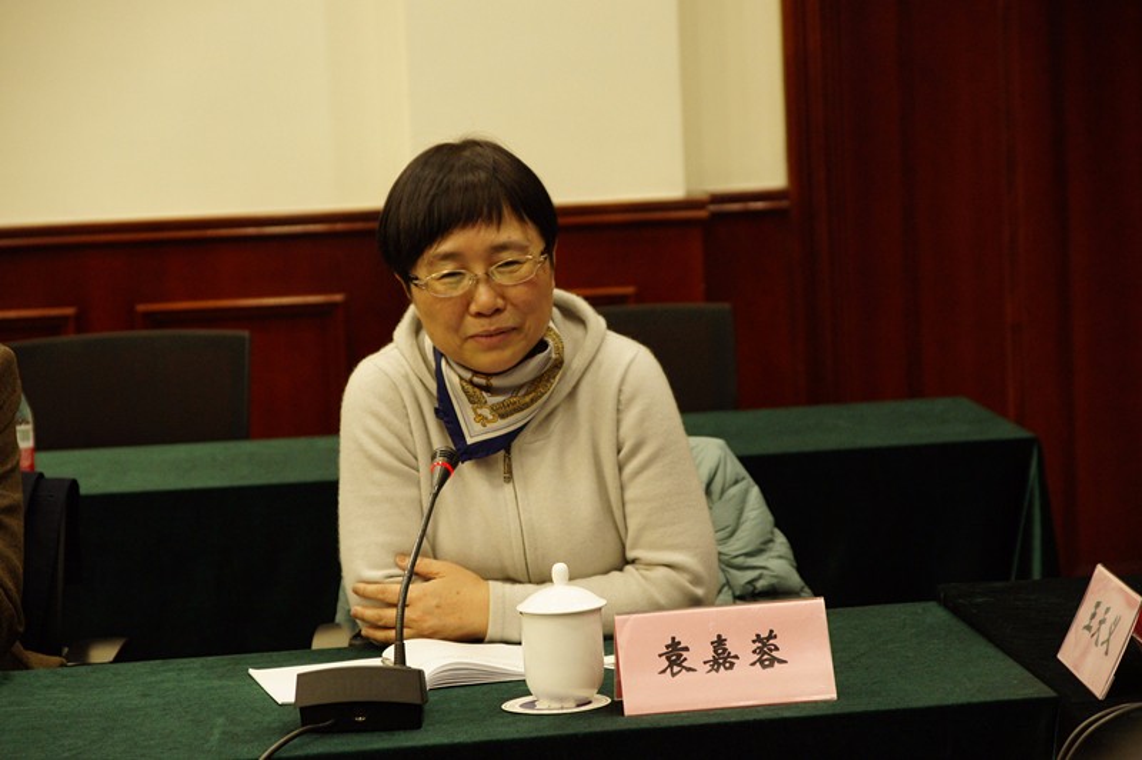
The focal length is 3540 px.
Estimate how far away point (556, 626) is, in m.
3.304
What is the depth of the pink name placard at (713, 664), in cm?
334.2
